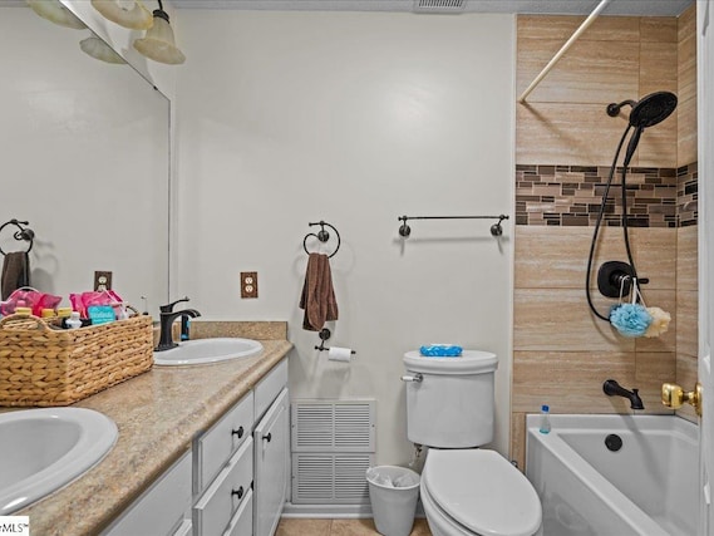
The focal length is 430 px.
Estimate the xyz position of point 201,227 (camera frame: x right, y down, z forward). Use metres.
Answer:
(-0.77, -0.20, 2.16)

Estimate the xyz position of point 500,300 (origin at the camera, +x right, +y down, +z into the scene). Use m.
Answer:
(0.71, 0.16, 2.13)

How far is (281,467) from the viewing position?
1906mm

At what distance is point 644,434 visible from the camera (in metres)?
2.04

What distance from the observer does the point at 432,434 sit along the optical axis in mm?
1893

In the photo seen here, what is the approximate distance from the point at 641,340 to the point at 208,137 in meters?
2.36

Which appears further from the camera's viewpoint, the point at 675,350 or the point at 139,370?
the point at 675,350

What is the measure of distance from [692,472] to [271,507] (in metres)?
1.86

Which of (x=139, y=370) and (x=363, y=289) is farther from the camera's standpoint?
(x=363, y=289)

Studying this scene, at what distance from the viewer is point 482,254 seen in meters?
2.13

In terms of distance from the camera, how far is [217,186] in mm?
2163

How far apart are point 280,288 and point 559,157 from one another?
1523 millimetres

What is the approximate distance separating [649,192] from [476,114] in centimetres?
94

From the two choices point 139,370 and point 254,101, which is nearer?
point 139,370

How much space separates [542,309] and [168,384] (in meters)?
1.70

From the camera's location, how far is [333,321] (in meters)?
2.14

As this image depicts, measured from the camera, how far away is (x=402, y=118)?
2.13m

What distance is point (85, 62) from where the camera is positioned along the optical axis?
1515 millimetres

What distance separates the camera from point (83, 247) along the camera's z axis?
1460 millimetres

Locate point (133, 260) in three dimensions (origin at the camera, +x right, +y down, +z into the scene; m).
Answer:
(-0.92, -0.03, 1.81)

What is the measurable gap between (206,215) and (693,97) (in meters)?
2.41
